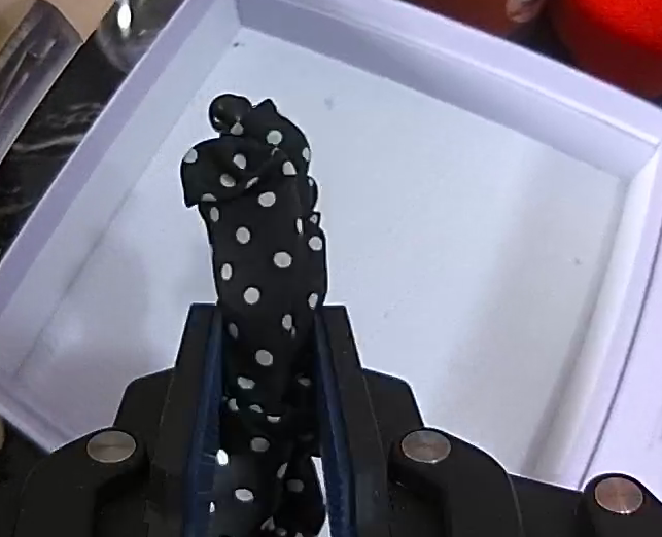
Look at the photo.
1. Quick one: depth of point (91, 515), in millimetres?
66 mm
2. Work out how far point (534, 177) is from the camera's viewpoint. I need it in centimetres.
28.4 cm
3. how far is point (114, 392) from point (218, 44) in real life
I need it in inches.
6.9 in
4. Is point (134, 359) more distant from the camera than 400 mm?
No
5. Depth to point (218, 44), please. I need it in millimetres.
298 mm
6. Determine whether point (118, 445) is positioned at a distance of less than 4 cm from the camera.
No
